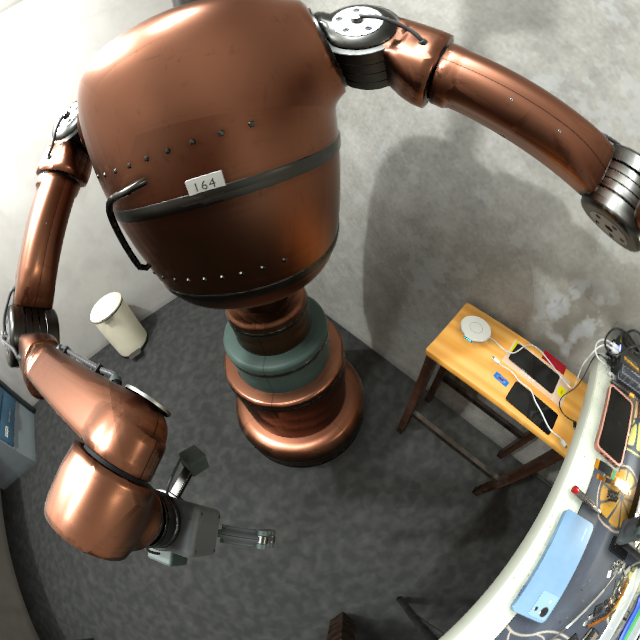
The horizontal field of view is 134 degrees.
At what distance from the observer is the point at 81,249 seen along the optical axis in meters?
1.150

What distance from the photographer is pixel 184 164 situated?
0.232 meters

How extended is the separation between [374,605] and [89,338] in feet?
7.161

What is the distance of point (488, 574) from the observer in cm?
55.9

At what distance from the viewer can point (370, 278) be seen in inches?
41.87

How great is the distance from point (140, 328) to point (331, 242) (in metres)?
1.563

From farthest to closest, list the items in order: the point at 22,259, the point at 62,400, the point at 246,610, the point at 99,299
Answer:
1. the point at 99,299
2. the point at 246,610
3. the point at 22,259
4. the point at 62,400

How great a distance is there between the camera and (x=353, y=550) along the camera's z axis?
2.419 feet

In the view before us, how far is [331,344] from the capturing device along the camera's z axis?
81.4 centimetres

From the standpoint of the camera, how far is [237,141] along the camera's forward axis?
0.231m

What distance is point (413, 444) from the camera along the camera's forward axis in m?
1.002

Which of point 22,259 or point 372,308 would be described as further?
point 372,308

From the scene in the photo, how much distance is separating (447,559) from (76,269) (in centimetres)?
234.8

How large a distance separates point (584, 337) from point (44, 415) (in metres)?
2.799

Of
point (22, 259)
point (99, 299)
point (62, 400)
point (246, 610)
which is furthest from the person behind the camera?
point (99, 299)

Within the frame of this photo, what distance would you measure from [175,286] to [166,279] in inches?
0.77

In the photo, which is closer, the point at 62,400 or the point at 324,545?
the point at 62,400

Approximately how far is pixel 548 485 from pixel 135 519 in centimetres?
114.4

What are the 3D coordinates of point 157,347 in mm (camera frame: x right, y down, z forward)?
(-1018, 172, 1498)

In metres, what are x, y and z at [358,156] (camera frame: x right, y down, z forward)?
(0.121, -0.514, 0.747)

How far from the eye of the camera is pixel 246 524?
82.7cm

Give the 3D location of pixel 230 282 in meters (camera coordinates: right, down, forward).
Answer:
(-0.131, -0.055, 0.383)
